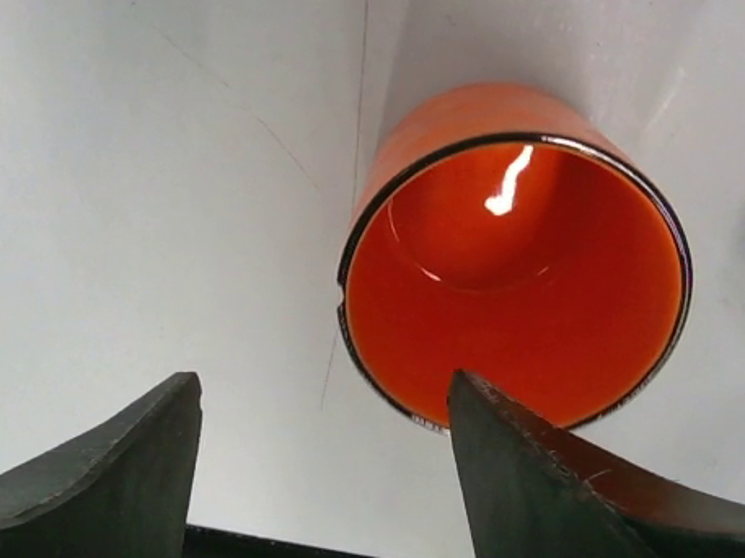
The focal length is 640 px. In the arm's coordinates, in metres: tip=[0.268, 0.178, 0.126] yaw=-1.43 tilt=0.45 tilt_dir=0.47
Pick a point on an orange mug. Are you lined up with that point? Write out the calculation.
Orange mug: at (517, 266)
Spot straight below the gripper: (337, 335)
Gap right in the picture ≈ 0.056 m
Gap up in the picture ≈ -0.011 m (measured parallel to the ground, though from here the point appears above the landing spot)
Picture right, in the arm's axes = (cos(yaw), sin(yaw)) = (cos(-1.43), sin(-1.43)) = (0.140, -0.990)
Picture up, in the arm's axes = (-sin(yaw), cos(yaw)) = (0.990, 0.140)
Move = gap right · picture right + gap up · picture up = 0.056 · (0.140, -0.990) + (-0.011) · (0.990, 0.140) = (-0.003, -0.057) m
Target = tip + move = (0.268, 0.178) + (-0.003, -0.057) = (0.265, 0.121) m
Length of the move = √((-0.003)² + (-0.057)²) = 0.057 m
Lined up (within 0.02 m)? 0.057 ≥ 0.02, so no
